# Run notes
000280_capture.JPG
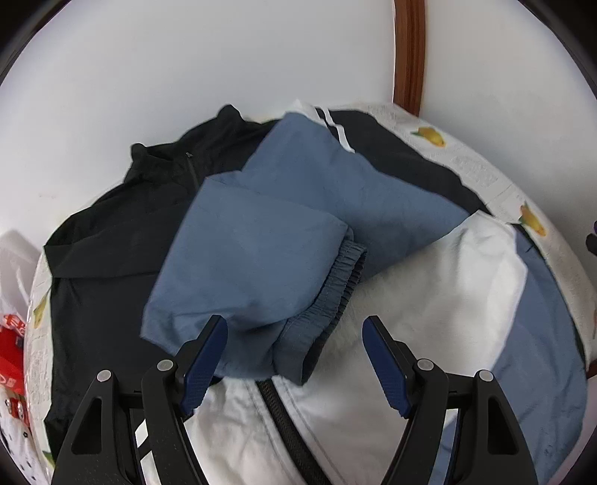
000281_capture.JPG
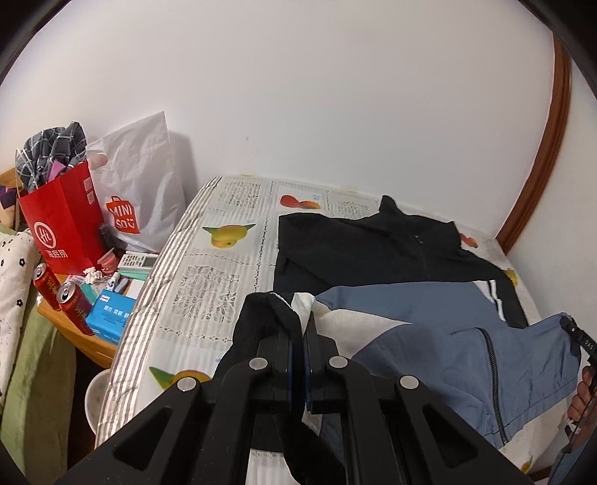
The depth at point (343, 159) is 476 millimetres.
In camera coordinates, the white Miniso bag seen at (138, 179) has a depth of 371 millimetres.
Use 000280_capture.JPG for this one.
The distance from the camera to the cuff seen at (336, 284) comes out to 143 millimetres.
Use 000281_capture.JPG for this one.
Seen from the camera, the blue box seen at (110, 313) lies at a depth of 314 millimetres.
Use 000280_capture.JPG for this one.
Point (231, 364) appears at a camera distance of 122 millimetres.
